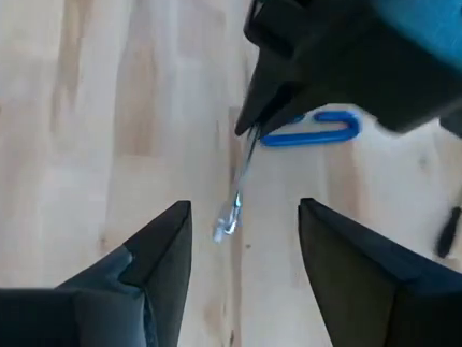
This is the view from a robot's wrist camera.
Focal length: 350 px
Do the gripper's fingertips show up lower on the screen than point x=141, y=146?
Yes.
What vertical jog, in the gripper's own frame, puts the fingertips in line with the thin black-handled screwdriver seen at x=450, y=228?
That's 12 centimeters down, gripper frame.
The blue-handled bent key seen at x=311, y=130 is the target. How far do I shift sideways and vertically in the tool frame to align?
Move the gripper 7 centimeters to the right and 3 centimeters down.
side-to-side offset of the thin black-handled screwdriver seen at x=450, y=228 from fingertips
21 centimeters to the right, more or less.
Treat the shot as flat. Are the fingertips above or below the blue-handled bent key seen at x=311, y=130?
The fingertips appear below the blue-handled bent key seen at x=311, y=130 in the shot.
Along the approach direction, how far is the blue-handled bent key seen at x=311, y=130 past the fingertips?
20 centimeters ahead.
